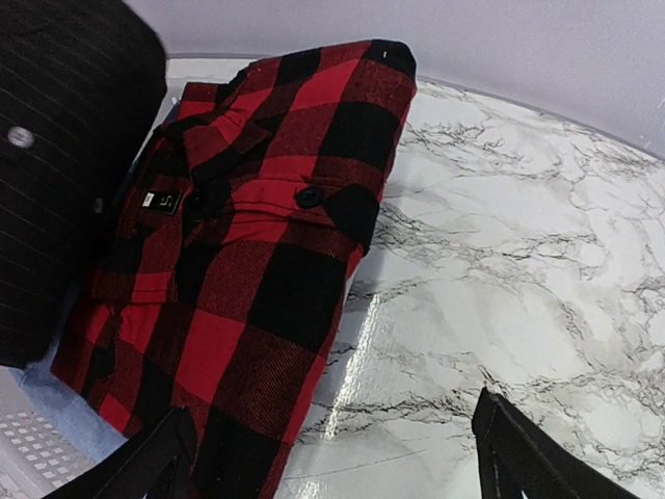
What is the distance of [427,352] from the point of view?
273mm

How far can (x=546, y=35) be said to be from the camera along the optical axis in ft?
1.036

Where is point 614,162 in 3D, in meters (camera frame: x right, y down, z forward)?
(0.377, -0.108, 0.349)

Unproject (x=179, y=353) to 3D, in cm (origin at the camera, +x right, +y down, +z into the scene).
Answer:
(-7.3, 5.4, 16.6)

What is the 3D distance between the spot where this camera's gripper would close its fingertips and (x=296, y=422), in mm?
47

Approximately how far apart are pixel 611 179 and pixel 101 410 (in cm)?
54.9

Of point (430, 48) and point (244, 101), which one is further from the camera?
point (430, 48)

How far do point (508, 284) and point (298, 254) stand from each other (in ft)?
0.747

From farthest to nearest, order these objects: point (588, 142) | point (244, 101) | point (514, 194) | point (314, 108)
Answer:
point (588, 142) → point (514, 194) → point (244, 101) → point (314, 108)

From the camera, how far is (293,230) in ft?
0.520

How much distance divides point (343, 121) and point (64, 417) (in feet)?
0.862

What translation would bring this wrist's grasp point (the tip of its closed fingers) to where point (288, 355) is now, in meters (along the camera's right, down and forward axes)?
(-0.015, -0.009, 0.043)

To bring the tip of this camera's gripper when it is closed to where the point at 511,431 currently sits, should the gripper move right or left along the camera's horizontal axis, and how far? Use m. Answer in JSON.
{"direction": "right", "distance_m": 0.044}

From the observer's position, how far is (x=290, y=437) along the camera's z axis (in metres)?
0.130

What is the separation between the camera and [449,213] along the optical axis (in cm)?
32.8

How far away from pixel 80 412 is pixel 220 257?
0.158m

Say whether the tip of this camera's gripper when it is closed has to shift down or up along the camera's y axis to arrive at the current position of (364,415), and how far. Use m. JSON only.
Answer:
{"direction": "down", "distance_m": 0.078}

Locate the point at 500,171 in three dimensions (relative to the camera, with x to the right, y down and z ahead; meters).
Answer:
(0.190, -0.081, 0.348)

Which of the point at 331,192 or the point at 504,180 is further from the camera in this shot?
the point at 504,180

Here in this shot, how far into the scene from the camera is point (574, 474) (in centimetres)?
5.0

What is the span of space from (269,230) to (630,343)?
0.353 m

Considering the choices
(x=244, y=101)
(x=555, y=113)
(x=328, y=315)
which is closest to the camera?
(x=328, y=315)

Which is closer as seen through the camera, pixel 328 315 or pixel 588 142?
pixel 328 315

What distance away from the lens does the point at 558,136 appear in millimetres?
369

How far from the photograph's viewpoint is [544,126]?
0.377m

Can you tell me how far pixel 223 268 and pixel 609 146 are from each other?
49.3cm

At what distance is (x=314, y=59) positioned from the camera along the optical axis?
222 millimetres
